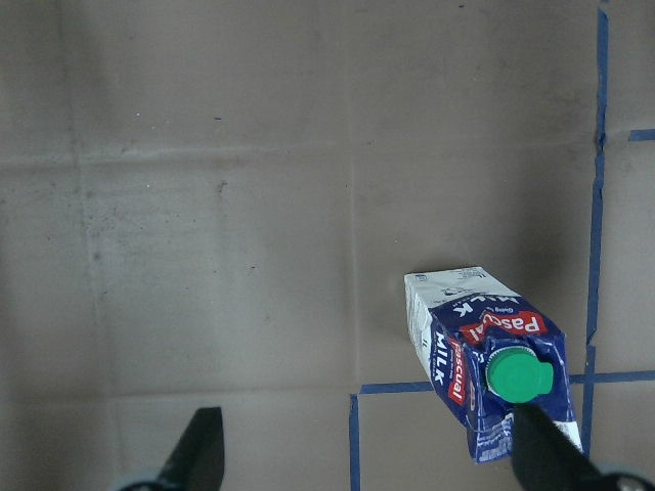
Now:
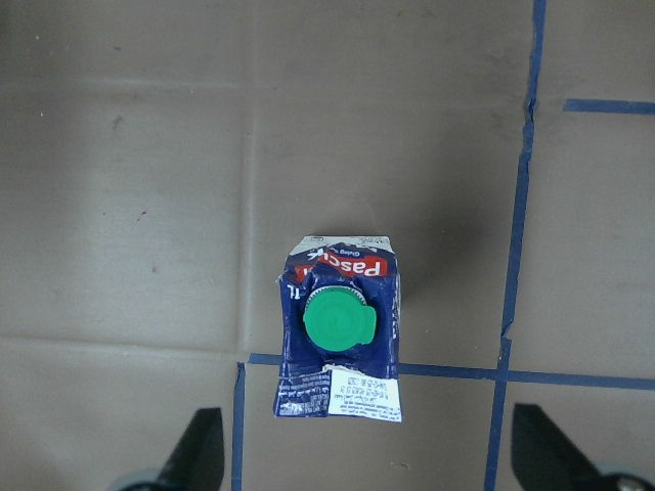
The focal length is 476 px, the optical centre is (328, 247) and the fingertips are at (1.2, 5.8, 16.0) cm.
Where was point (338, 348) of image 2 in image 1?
[523, 400]
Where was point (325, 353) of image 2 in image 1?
[507, 404]
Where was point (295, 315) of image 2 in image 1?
[481, 376]
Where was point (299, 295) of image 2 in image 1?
[483, 359]
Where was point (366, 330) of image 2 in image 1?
[546, 383]
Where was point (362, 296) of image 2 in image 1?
[534, 352]
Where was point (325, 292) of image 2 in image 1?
[506, 354]
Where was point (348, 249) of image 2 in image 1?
[500, 305]
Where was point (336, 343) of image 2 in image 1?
[521, 396]
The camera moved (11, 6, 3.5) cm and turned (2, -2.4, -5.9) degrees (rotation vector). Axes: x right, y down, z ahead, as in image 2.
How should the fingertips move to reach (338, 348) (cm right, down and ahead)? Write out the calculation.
In image 1: (523, 400)
Lens distortion: small
With the camera's turn undone = (523, 400) rotated by (-2, 2.4, 5.9) degrees = (531, 442)
Shift in x = 531 − 338 = 193 px
Pixels from centre = 531 − 328 = 203 px
Depth = (focal length × move right − pixels from centre × move ahead) / shift = (476 × 11 − 203 × 3.5) / 193 = (5236 − 710.5) / 193 = 4525.5 / 193 = 23.4 cm
Right of the camera = (x − centre x) × depth / focal length = (338 − 328) × 23.4 / 476 = 0.5 cm
Down from the camera = (y − centre y) × depth / focal length = (348 − 247) × 23.4 / 476 = 5.0 cm
From the fingertips = (right, down, depth) − fingertips = (0.5, 5.0, 23.4) − (1.2, 5.8, 16.0) = (-0.7, -0.8, 7.4) cm
Would closing now pinch that exact spot? no
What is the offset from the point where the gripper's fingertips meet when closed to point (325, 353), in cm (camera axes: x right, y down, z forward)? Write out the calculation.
In image 1: (507, 404)
Lens distortion: small
With the camera's turn undone = (507, 404) rotated by (-2, 2.4, 5.9) degrees = (514, 445)
Shift in x = 514 − 325 = 189 px
Pixels from centre = 514 − 328 = 186 px
Depth = (focal length × move right − pixels from centre × move ahead) / shift = (476 × 11 − 186 × 3.5) / 189 = (5236 − 651) / 189 = 4585 / 189 = 24.3 cm
Right of the camera = (x − centre x) × depth / focal length = (325 − 328) × 24.3 / 476 = -0.2 cm
Down from the camera = (y − centre y) × depth / focal length = (353 − 247) × 24.3 / 476 = 5.4 cm
From the fingertips = (right, down, depth) − fingertips = (-0.2, 5.4, 24.3) − (1.2, 5.8, 16.0) = (-1.4, -0.4, 8.3) cm
Would closing now pinch that exact spot? no
